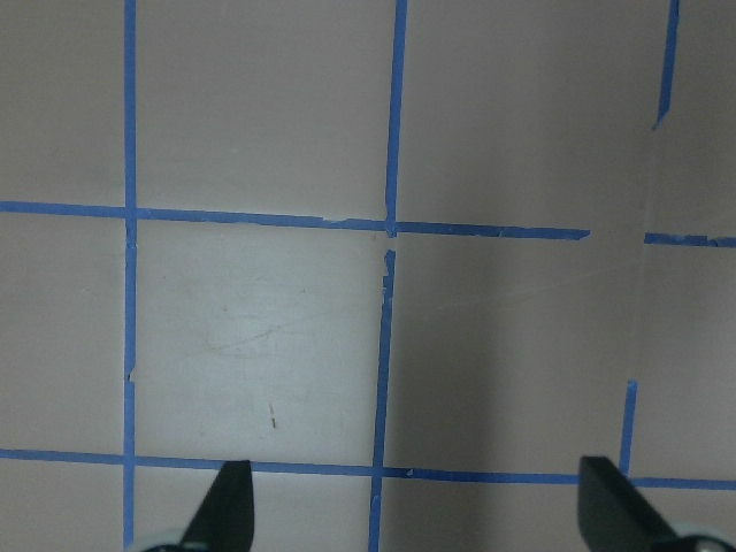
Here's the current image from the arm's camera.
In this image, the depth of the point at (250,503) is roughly 0.14 meters.
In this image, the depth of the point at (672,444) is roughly 0.52 meters.
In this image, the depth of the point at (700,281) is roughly 0.50 meters.
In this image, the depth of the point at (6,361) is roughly 0.50 meters.
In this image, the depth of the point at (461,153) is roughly 0.49 meters.
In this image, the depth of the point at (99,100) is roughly 0.48 meters.
